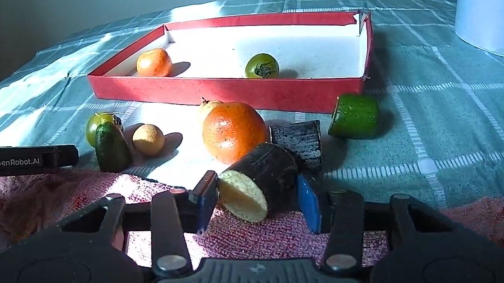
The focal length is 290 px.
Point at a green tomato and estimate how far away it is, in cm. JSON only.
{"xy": [261, 66], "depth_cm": 26.7}
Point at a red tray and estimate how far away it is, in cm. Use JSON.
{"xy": [222, 88], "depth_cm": 25.0}
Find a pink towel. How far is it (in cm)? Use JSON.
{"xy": [260, 234], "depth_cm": 14.0}
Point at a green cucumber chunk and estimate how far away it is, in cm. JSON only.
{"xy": [355, 116], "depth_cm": 19.5}
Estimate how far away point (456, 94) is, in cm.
23.2
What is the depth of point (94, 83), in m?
0.31
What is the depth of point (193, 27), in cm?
44.0
